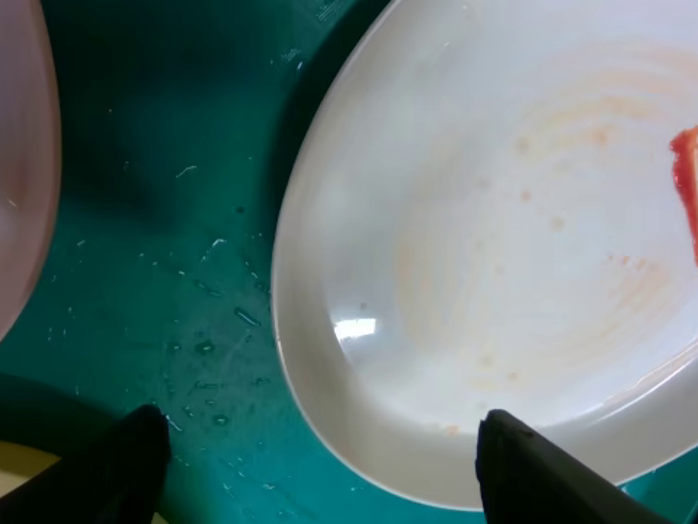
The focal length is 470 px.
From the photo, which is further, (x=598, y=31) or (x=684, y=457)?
(x=684, y=457)

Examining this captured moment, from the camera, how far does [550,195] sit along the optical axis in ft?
0.454

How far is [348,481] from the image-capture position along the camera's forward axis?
0.579 ft

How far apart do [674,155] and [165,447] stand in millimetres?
156

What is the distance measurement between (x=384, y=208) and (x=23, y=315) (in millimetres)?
101

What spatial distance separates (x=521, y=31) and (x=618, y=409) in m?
0.145

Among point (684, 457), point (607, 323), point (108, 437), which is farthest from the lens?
point (684, 457)

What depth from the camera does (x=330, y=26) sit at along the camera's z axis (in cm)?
10.8

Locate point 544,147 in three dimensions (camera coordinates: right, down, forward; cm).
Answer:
(5.3, -3.1, 13.1)

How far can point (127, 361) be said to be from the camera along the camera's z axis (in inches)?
5.26

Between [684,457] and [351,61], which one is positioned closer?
[351,61]

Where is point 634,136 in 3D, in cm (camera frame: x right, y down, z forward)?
(8.0, -3.5, 13.6)

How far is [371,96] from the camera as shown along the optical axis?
0.115m

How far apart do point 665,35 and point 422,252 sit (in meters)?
0.083

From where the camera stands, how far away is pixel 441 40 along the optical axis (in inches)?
4.44

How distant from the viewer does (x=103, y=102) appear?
0.341 ft

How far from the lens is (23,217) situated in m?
0.105

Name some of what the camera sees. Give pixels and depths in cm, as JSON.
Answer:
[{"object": "smeared white plate", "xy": [525, 249], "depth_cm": 14.5}]
